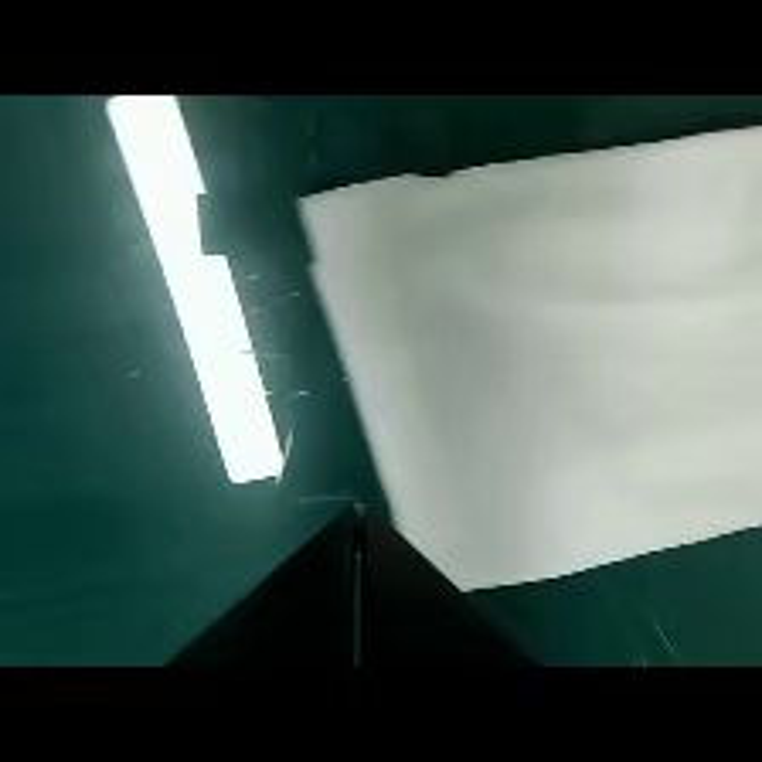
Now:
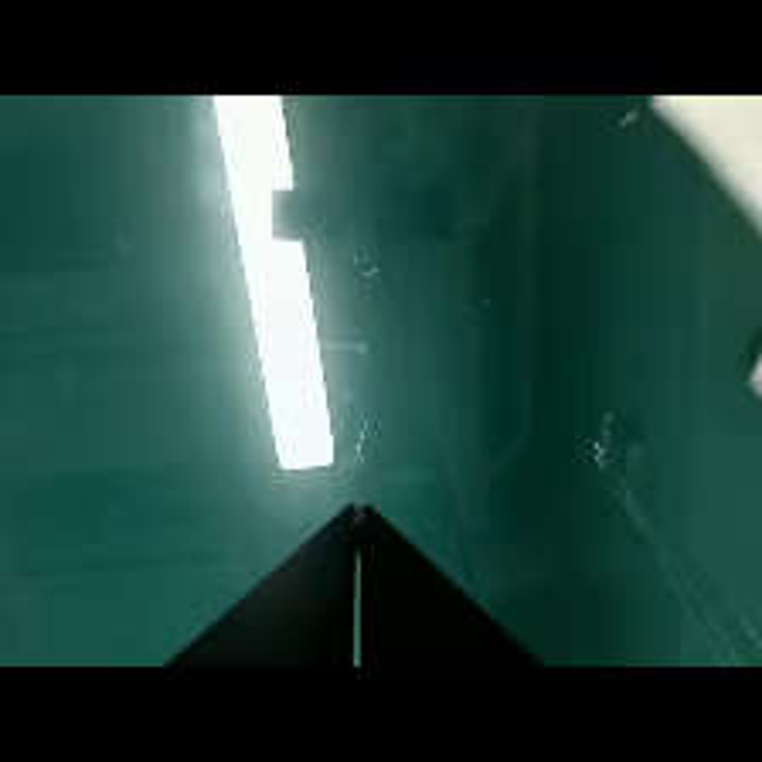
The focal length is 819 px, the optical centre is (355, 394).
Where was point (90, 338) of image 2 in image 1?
out of view
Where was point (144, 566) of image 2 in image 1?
out of view
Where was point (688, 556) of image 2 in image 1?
[517, 626]
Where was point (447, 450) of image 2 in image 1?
[244, 549]
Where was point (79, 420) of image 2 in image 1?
out of view
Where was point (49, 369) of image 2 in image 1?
out of view
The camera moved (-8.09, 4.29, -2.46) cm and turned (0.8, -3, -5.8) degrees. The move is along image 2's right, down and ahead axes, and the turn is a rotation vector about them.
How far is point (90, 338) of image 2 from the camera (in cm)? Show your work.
In image 1: out of view, so can't triangulate
Depth ~ 37.4 cm
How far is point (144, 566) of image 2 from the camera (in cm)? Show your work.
In image 1: out of view, so can't triangulate
Depth ~ 41.8 cm
